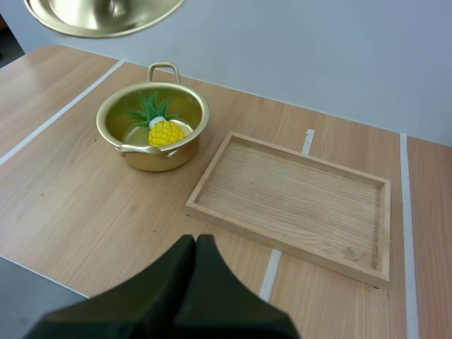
Find the yellow pineapple in the camera frame (x right, y down, z forward) and report its coordinates in centimeters.
(-9.2, -5.9, 40.4)

